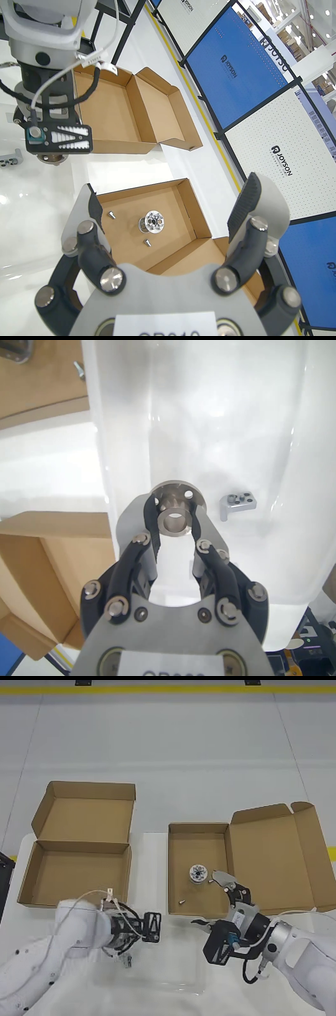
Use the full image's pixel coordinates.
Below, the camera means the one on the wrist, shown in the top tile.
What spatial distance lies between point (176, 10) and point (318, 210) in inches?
141.95

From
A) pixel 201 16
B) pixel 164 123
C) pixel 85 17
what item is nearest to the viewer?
pixel 85 17

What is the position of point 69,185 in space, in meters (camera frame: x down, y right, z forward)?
(0.043, -0.230, 0.360)

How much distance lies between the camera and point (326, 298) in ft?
4.571

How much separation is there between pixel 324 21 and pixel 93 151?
4.232 metres

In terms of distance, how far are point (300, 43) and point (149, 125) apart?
3857 mm

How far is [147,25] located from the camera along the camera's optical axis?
2281mm

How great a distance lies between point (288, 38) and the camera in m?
2.523

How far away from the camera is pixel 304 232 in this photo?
157.1 cm

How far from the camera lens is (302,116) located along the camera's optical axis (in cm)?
153.1

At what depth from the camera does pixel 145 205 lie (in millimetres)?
449

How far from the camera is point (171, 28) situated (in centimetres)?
249.0

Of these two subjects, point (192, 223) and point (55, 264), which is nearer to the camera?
point (55, 264)

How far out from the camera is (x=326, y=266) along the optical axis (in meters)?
1.413

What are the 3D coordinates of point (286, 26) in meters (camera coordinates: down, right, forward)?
(-2.695, 2.253, 2.485)

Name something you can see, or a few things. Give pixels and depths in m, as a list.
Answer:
- flanged hub (152, 220): 0.391 m

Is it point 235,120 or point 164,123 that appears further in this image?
point 235,120

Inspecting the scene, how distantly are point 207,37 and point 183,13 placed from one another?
0.730 m
